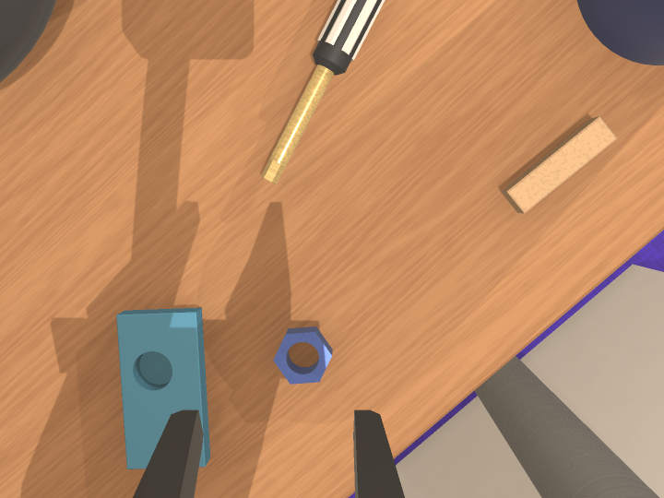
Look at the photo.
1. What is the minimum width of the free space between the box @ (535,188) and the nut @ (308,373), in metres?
0.116
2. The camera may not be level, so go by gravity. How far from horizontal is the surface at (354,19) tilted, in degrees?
7
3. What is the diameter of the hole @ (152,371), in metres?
0.020
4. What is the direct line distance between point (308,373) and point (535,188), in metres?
0.144
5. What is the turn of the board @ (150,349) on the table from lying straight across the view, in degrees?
88
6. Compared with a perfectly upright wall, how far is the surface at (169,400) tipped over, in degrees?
90
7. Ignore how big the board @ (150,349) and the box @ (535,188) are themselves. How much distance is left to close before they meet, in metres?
0.164
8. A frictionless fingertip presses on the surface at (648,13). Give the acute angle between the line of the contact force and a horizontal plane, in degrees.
1
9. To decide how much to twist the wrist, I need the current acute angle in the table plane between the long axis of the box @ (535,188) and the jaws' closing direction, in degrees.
40
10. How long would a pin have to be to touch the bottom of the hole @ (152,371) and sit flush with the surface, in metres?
0.011
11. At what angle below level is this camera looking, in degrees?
85
